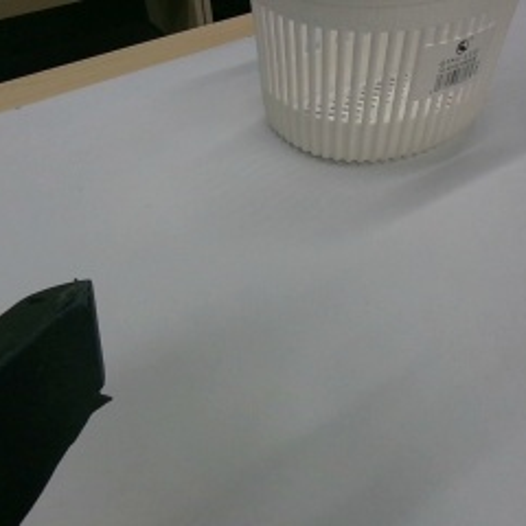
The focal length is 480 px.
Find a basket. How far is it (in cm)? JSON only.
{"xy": [375, 82], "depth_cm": 24.7}
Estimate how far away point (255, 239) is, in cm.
25.4
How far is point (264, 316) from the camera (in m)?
0.220
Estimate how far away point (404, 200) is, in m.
0.271
